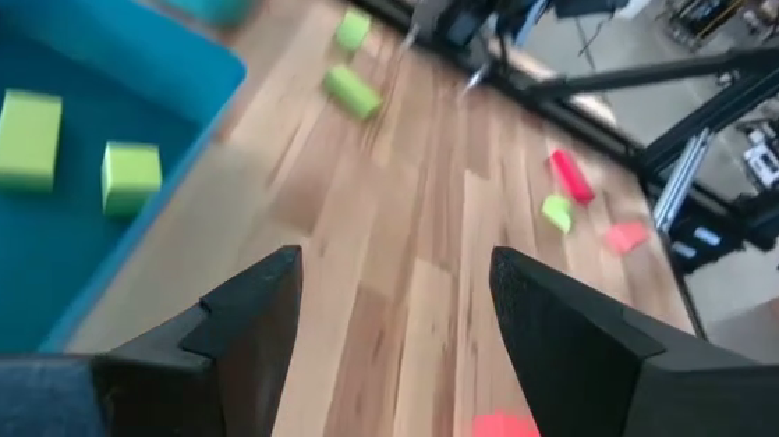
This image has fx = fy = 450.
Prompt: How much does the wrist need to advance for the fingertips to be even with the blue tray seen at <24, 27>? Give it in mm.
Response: 245

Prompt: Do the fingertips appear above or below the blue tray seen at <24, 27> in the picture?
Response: below

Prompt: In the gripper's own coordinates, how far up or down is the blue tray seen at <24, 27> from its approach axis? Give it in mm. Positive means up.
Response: 57

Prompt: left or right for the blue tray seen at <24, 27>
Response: left

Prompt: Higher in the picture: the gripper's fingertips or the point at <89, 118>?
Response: the point at <89, 118>

